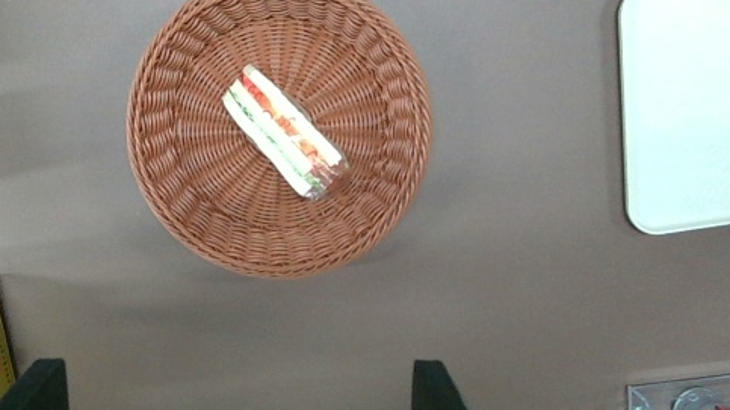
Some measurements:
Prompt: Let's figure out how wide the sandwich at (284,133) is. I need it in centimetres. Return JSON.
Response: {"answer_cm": 5.2}

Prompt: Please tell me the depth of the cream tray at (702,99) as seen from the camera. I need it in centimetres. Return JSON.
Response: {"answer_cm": 60.3}

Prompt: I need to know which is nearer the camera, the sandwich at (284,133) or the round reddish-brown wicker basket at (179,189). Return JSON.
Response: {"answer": "sandwich"}

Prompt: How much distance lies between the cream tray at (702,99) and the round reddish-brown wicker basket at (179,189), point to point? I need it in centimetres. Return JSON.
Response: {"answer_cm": 54.9}

